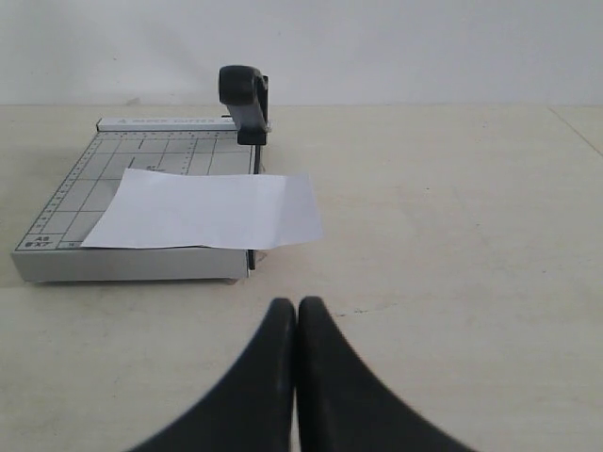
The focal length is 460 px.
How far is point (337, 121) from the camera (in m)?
0.630
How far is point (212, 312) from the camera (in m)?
0.358
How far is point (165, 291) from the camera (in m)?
0.375
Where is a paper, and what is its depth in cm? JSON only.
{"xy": [157, 209], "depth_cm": 40.0}
